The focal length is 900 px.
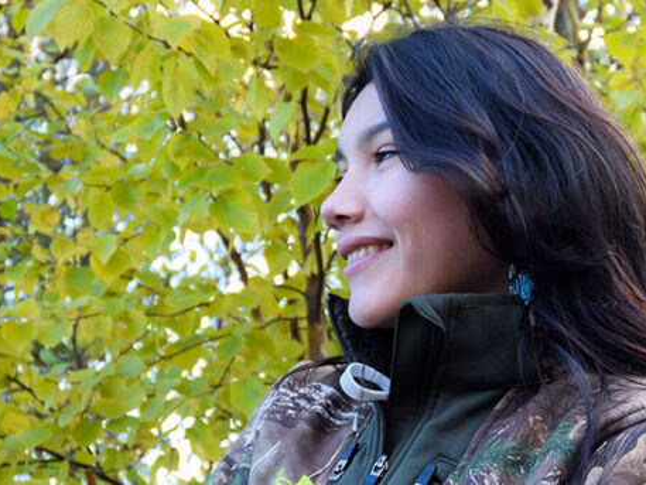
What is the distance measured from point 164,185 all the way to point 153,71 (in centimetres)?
37

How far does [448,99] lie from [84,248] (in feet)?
5.39

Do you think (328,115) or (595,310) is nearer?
(595,310)

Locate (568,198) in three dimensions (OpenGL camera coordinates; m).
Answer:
(0.35, 0.06, -1.27)

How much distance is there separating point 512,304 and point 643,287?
0.72 ft

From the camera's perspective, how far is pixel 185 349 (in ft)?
8.17

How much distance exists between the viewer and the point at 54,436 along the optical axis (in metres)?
2.59

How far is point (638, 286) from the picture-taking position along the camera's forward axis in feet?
4.26

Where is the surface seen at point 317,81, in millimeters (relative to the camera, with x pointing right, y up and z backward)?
(-14, 409, -2287)

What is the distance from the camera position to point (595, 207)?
128 cm

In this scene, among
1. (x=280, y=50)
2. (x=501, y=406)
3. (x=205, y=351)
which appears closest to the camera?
(x=501, y=406)

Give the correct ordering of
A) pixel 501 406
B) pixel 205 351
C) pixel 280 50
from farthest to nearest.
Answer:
pixel 205 351
pixel 280 50
pixel 501 406

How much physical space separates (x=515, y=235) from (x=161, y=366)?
158 cm

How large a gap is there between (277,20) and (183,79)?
0.81 feet

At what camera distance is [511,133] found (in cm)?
130

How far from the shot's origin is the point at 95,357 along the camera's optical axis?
3.63m

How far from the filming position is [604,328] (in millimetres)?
1214

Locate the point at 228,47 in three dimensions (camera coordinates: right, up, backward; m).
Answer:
(-0.20, 0.41, -1.91)

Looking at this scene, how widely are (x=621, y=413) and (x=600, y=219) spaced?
32cm

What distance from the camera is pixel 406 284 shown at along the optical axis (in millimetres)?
1317

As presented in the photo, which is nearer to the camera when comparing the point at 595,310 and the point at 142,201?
the point at 595,310

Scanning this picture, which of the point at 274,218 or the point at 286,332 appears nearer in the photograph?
the point at 274,218

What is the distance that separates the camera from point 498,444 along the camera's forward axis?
1130 mm
